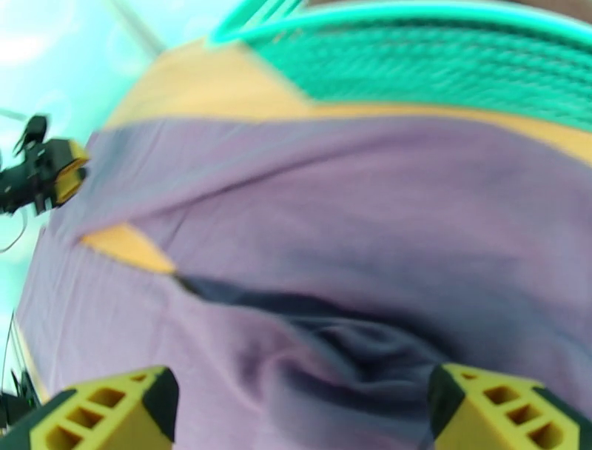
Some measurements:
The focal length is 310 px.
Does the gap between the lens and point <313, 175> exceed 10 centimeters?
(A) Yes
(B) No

(A) Yes

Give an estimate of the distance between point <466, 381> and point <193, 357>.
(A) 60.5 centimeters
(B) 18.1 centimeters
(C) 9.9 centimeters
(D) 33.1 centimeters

(B) 18.1 centimeters

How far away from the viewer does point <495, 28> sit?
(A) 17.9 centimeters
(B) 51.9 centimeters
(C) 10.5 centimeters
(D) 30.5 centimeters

(C) 10.5 centimeters

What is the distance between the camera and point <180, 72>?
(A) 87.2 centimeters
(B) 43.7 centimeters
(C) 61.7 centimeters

(B) 43.7 centimeters

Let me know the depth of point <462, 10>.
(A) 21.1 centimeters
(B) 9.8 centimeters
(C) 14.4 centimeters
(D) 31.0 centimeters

(B) 9.8 centimeters

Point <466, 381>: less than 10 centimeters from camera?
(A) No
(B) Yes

(B) Yes

